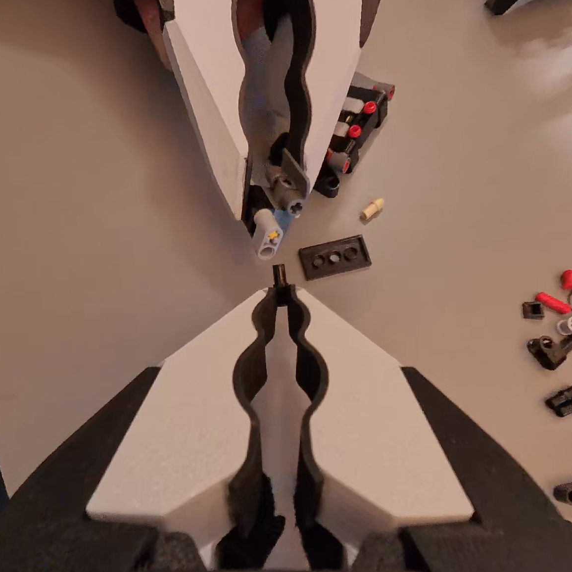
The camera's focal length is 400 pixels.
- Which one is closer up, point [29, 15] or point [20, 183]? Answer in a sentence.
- That would be point [20, 183].
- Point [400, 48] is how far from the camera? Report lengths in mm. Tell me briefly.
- Looks like 240 mm.
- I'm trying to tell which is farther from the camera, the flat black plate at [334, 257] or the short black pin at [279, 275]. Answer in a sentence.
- The more distant is the flat black plate.
